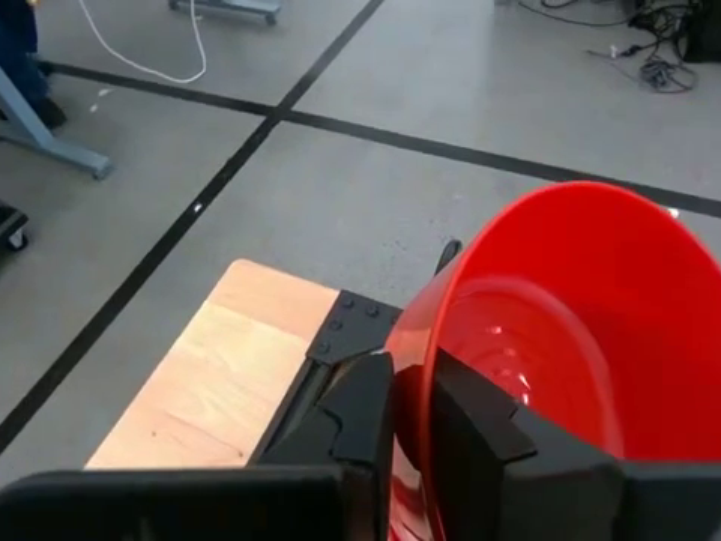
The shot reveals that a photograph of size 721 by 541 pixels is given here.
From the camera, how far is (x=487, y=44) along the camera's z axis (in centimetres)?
208.1

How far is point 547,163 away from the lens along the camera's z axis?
162.1 cm

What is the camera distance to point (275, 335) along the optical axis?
378 mm

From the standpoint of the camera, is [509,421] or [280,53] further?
[280,53]

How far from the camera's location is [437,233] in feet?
4.880

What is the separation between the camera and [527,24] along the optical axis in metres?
2.132

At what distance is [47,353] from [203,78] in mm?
1379

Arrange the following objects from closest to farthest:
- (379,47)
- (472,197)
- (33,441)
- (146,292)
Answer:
(33,441) → (146,292) → (472,197) → (379,47)

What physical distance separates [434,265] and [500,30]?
131.7cm

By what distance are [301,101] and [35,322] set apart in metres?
1.244

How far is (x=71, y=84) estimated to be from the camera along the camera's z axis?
6.816 ft

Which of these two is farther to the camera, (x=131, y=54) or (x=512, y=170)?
(x=131, y=54)

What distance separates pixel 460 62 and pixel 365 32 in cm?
51.0

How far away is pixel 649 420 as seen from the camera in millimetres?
148

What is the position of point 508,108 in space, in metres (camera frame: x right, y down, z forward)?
(0.547, -0.597, 1.808)

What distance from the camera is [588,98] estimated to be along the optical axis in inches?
70.75

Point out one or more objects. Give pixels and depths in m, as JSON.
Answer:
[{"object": "glossy red round mini bowl", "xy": [592, 323], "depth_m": 0.153}]

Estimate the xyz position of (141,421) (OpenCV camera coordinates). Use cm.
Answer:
(-16.0, 11.0, 35.0)
